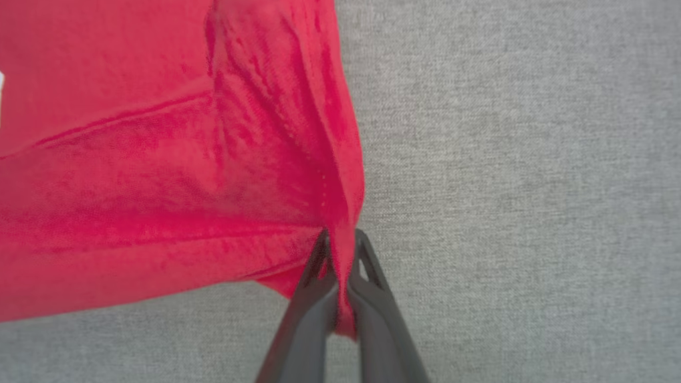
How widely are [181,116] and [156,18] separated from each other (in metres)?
0.043

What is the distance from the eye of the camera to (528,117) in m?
0.134

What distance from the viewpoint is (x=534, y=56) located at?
0.136 m

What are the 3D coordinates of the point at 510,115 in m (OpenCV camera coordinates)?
(0.068, -0.030, 0.134)

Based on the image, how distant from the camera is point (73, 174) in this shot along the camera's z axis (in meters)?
0.126

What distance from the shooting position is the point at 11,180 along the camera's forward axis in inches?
4.90

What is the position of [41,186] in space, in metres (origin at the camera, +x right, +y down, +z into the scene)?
(-0.120, -0.002, 0.124)

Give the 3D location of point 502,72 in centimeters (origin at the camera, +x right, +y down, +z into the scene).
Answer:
(6.6, -4.8, 13.5)

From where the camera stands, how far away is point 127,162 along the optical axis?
0.425 feet

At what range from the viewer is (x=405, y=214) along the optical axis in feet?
0.437

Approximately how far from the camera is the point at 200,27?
13.3 centimetres

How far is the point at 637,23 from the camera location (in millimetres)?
138

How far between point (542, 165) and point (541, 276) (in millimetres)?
45

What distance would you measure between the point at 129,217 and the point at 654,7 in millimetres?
239

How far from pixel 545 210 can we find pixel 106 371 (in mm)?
199

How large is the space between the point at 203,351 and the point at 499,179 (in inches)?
5.59

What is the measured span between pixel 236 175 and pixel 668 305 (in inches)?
7.26

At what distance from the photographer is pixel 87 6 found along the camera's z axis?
5.27 inches
